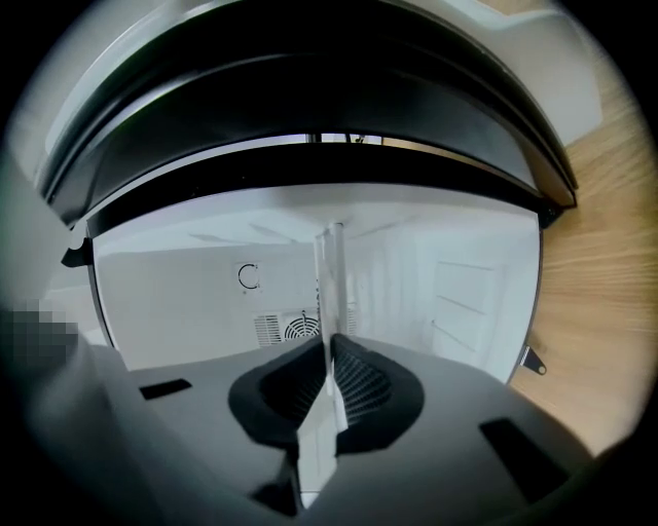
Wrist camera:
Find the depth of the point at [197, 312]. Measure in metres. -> 0.252m
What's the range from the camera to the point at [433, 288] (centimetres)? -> 27.1cm
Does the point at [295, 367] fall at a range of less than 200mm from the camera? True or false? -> True
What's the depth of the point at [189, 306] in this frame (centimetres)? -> 25.0cm
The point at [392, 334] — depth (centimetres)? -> 28.6cm
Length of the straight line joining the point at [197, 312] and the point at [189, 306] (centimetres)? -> 2.4cm
